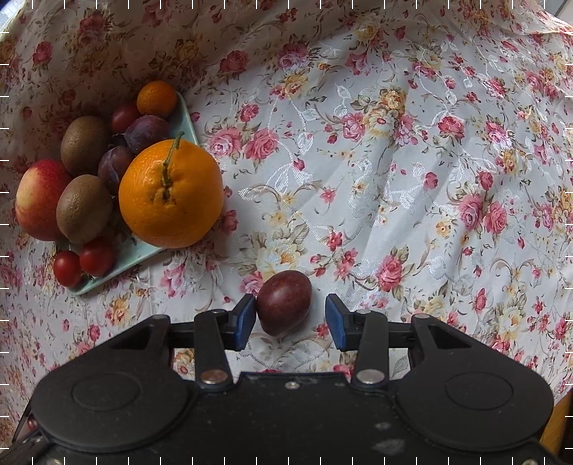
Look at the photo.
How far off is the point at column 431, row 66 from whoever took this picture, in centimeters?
around 19.6 cm

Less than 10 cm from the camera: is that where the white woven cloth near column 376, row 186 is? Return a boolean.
false

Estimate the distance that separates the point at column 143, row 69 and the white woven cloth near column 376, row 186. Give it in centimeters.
around 21.3 cm

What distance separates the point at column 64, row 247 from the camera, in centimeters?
around 18.9 cm

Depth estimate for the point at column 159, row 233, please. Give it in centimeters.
around 12.9 cm

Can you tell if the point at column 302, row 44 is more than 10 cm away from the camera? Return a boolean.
true

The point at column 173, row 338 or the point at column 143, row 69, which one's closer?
the point at column 173, row 338

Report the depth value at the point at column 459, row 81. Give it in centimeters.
around 19.1 cm

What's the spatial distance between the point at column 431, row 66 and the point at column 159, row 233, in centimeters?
around 26.9 cm

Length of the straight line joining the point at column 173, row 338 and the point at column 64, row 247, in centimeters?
around 21.4 cm

